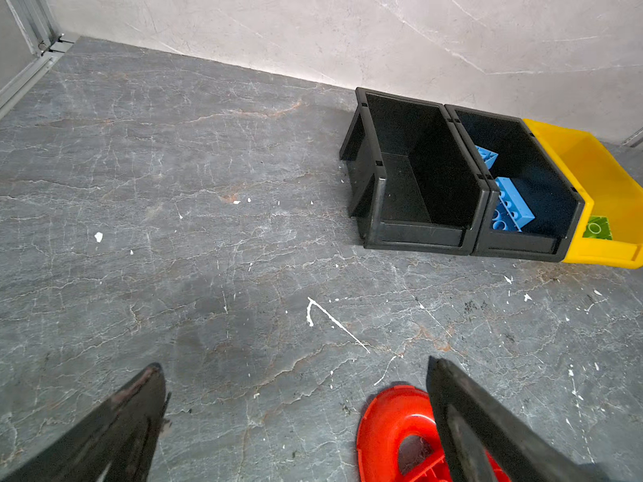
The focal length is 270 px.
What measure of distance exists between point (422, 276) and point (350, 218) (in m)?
0.10

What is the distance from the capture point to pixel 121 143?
291mm

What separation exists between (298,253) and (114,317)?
0.17 meters

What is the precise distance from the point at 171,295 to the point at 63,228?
120 millimetres

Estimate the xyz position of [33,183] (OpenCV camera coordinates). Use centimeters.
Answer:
(-28.5, -5.3, 24.1)

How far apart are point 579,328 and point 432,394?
33.5 centimetres

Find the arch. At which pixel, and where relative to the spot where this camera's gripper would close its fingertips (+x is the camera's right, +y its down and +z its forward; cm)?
[386,426], offset (5.6, 8.2, 11.6)

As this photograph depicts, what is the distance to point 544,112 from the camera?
23.34 inches

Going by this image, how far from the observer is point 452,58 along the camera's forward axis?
48.8cm

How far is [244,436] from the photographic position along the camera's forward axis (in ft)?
0.64

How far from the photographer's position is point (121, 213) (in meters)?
0.25

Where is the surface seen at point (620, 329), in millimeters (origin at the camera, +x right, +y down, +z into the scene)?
(340, 94, 342)

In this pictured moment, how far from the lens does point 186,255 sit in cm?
24.8

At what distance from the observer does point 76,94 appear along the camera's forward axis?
1.021 feet

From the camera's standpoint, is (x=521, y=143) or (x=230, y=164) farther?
(x=521, y=143)

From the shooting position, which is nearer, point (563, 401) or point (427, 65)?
point (563, 401)

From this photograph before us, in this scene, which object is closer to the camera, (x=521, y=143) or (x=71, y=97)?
(x=71, y=97)

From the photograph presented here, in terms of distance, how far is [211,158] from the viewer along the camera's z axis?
31.5 centimetres
